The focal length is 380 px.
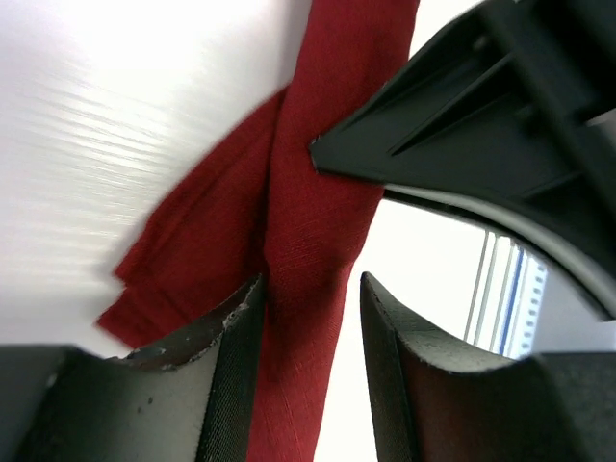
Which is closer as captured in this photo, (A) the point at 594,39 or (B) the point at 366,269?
(A) the point at 594,39

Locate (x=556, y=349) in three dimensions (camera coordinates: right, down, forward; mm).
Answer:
(273, 131, 418)

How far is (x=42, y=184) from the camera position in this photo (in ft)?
0.387

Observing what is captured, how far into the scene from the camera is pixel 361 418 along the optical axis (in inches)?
9.08

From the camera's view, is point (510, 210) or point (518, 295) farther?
point (518, 295)

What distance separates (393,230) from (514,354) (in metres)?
0.219

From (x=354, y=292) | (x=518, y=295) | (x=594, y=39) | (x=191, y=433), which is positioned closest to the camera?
(x=191, y=433)

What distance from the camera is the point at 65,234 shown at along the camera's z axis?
4.85 inches

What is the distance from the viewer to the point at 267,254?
15.3cm

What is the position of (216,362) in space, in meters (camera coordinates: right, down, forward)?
(-0.020, 0.027, 0.078)

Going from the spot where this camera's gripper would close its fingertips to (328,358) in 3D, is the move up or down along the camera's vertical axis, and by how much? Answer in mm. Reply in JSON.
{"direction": "down", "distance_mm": 36}

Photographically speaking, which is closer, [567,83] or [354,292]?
[567,83]

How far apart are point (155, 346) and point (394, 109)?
10.9 centimetres

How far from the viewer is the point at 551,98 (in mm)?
97

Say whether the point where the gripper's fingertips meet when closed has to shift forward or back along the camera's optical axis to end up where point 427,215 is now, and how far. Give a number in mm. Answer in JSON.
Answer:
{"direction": "forward", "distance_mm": 98}

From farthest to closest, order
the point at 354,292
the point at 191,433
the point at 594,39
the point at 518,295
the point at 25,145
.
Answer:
the point at 518,295
the point at 354,292
the point at 25,145
the point at 594,39
the point at 191,433

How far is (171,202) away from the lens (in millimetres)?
141

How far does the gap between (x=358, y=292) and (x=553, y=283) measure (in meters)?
0.285

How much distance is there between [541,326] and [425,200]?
1.044 ft

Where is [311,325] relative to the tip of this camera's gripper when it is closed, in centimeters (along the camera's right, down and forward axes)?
(0.1, 1.9, 0.3)

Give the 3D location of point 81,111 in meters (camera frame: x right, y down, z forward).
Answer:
(-0.076, -0.040, 0.122)

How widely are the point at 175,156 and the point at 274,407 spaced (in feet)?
0.351

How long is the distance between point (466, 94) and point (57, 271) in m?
0.143

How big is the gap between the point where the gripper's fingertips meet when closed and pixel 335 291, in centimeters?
1.3

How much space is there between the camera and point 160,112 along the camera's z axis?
13.7 cm

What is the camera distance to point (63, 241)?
0.404 feet

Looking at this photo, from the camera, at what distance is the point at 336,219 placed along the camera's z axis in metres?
0.148
